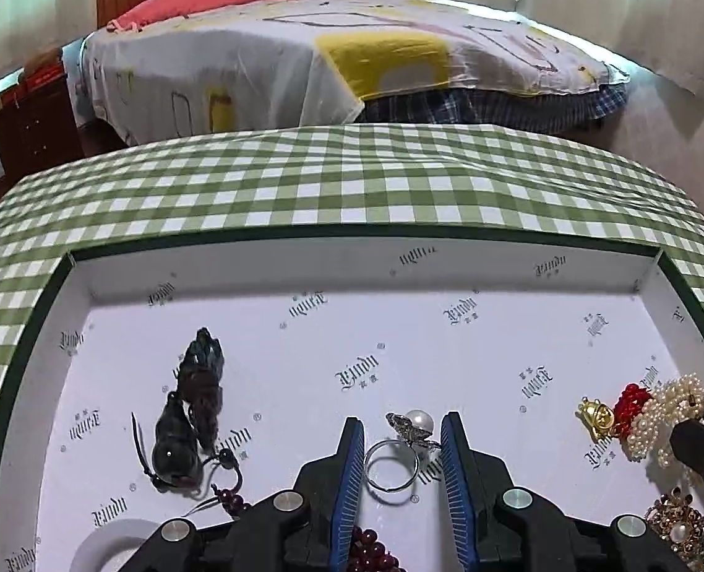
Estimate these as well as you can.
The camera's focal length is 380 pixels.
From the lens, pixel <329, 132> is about 0.343 m away.
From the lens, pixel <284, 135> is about 0.331 m away.
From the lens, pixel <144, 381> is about 0.145 m away.
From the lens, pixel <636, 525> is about 0.049 m away.
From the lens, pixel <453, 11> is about 1.174 m away.
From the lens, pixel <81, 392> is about 0.139 m away.
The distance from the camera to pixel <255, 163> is 0.284 m.
